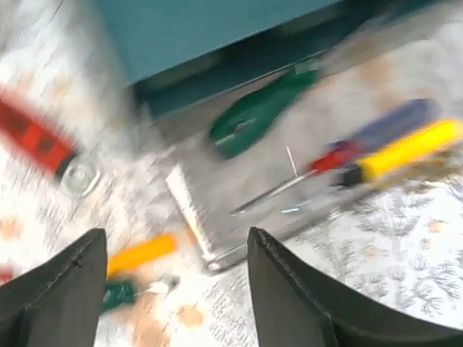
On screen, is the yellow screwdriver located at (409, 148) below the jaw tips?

no

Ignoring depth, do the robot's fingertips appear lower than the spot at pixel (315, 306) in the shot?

no

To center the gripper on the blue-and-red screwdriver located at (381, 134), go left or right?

right

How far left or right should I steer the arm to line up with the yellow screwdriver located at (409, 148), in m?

0.162 meters to the right

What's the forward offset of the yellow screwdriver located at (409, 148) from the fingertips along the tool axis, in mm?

around 136 millimeters

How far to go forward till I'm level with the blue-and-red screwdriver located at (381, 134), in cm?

around 14.4 centimeters

